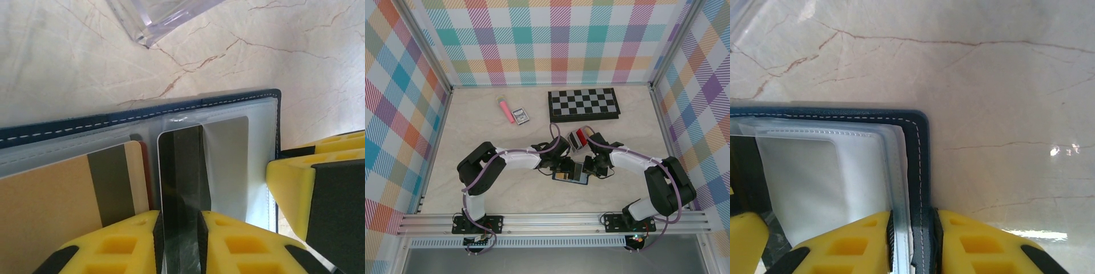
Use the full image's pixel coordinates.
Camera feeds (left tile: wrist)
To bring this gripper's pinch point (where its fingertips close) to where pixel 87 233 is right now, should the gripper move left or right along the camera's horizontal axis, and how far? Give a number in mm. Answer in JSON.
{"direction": "left", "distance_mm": 29}

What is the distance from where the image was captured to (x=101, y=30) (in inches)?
2.98

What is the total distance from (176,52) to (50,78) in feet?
0.160

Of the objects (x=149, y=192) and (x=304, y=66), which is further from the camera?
(x=304, y=66)

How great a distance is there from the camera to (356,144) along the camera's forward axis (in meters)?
0.115

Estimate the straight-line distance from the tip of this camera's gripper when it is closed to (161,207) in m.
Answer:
0.010

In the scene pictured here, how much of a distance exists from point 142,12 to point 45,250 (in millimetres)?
87

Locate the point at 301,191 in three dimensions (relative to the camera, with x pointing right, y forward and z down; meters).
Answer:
(0.053, 0.097, 0.024)

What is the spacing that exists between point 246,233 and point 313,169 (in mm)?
44

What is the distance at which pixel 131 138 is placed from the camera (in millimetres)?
85

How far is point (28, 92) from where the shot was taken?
0.068 m

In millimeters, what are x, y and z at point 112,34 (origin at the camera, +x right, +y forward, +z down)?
(-24, 78, -36)

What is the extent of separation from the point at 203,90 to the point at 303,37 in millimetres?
84

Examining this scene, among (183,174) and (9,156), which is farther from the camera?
(183,174)

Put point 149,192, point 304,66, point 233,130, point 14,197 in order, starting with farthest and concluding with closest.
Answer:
1. point 304,66
2. point 233,130
3. point 149,192
4. point 14,197

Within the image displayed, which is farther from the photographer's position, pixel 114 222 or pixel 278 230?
pixel 278 230

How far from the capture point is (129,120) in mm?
84

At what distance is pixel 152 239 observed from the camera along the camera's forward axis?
66mm

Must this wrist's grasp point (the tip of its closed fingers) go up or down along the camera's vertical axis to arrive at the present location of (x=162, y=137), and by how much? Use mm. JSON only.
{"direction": "up", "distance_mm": 35}

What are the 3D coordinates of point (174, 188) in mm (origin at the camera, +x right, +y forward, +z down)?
(-2, 95, 22)

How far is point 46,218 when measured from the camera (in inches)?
2.68

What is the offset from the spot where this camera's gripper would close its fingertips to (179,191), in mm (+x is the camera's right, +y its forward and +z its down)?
(-1, 4, -12)

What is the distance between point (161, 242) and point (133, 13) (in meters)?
0.084

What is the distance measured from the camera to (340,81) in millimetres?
174

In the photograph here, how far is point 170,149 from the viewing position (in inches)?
3.62

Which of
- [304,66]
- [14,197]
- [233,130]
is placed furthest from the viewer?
[304,66]
